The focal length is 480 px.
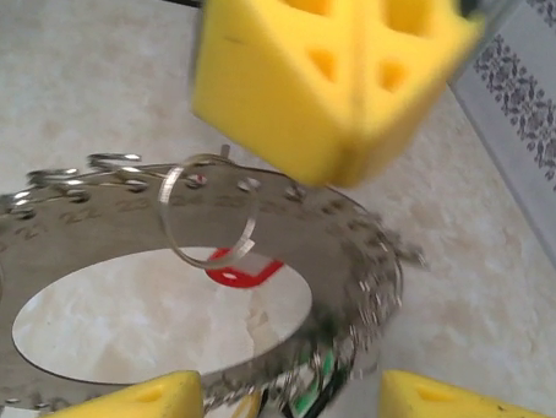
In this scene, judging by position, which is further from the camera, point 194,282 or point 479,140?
point 479,140

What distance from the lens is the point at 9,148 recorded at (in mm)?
393

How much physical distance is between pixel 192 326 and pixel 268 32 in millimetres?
311

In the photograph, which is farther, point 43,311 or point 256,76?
point 43,311

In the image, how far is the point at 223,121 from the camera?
9.5 cm

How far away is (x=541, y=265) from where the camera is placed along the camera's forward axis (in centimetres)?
60.7

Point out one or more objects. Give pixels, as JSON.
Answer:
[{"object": "keys", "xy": [240, 271]}]

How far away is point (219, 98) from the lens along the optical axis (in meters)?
0.09

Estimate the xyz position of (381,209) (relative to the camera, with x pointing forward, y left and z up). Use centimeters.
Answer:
(54.4, -11.7, 0.0)

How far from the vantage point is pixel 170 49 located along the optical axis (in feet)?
1.89

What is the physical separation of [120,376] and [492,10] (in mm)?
825

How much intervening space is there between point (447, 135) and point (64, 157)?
0.55 meters

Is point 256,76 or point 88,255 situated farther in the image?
point 88,255

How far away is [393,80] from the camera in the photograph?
0.08m

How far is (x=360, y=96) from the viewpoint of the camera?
7.6cm

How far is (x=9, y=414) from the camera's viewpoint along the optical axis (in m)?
0.28

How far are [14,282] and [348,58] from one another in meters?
0.10

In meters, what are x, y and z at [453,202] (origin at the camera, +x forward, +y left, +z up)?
(0.616, -0.227, 0.008)
